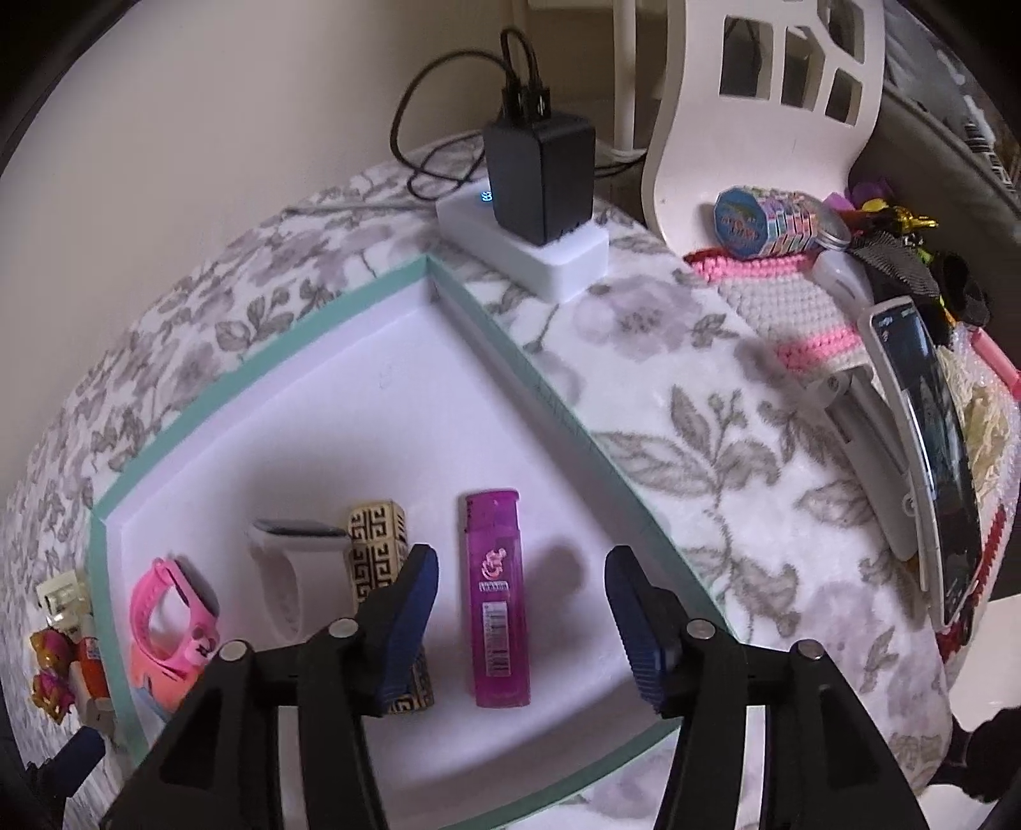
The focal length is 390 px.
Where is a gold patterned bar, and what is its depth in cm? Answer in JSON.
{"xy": [377, 528], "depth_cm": 13.6}
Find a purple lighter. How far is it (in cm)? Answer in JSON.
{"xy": [491, 525], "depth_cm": 14.0}
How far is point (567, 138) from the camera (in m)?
0.13
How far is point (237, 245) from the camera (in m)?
0.30
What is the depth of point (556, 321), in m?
0.20
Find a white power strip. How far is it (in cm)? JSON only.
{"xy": [558, 269], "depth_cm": 18.2}
